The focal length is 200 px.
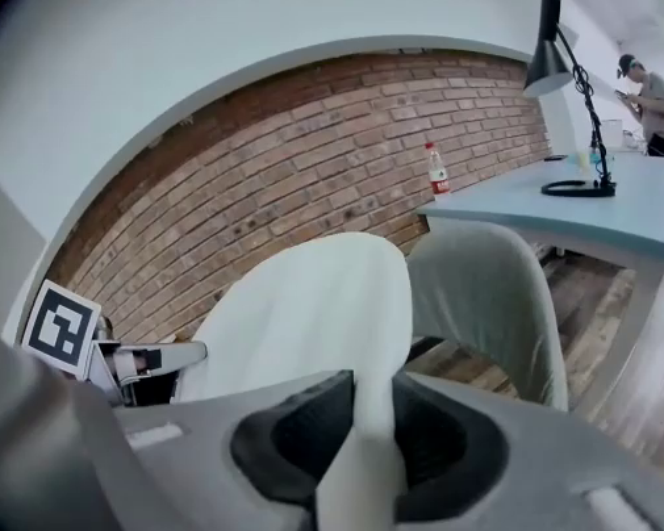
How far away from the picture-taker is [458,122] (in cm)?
68.0

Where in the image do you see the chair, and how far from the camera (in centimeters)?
(488, 289), 26.9 centimeters

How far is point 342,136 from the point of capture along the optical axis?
2.188ft

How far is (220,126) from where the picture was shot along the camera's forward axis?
23.90 inches

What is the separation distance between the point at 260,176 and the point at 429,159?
61.4cm

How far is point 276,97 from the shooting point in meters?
0.603

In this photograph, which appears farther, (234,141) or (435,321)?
(234,141)

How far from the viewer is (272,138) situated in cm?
64.4

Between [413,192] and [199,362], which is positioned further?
[413,192]

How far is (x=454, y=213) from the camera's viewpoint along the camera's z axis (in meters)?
0.545

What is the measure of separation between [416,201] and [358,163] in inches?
11.24

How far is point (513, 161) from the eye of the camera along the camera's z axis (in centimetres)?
74.7

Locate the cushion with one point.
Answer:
(307, 306)

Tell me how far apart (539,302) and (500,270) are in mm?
81

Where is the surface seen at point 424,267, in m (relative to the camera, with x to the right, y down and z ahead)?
(0.195, 0.003, 0.391)

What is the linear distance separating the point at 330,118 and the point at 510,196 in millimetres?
668

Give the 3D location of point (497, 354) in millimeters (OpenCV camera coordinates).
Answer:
(304, 168, 269)

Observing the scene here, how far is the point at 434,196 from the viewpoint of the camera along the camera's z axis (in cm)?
68.9

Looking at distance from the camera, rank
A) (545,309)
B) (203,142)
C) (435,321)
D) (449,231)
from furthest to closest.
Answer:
(203,142) → (435,321) → (449,231) → (545,309)
